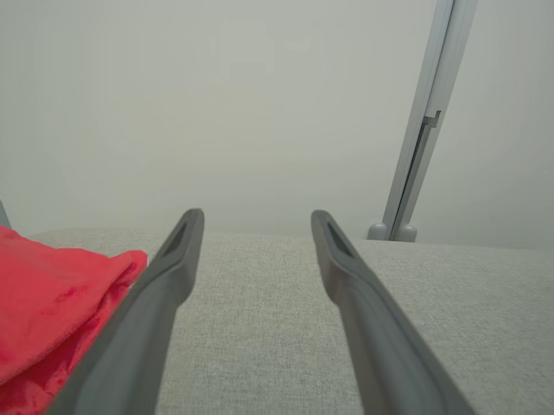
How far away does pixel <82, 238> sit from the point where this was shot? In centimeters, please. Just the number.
34.3

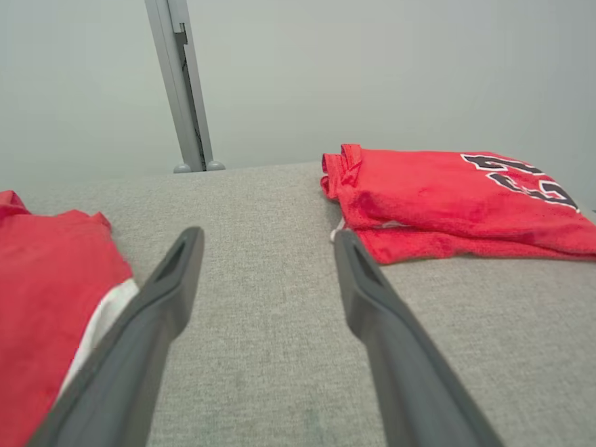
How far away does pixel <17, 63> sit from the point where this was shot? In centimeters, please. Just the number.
51.5

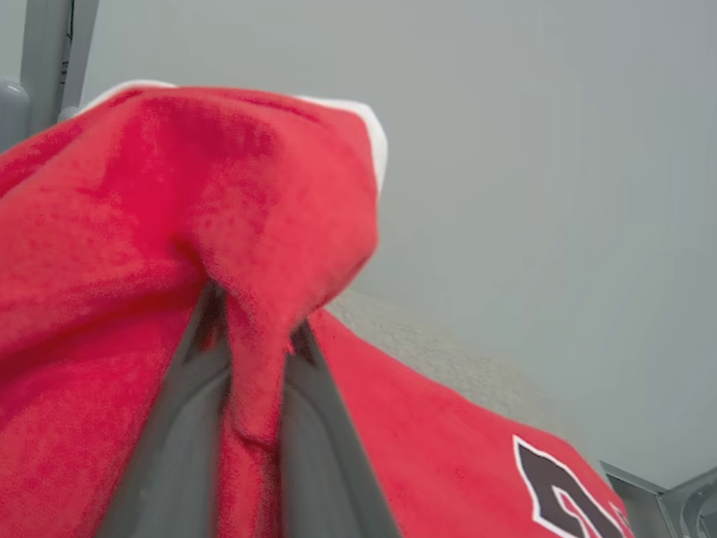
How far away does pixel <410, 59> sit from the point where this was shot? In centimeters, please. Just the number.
44.5

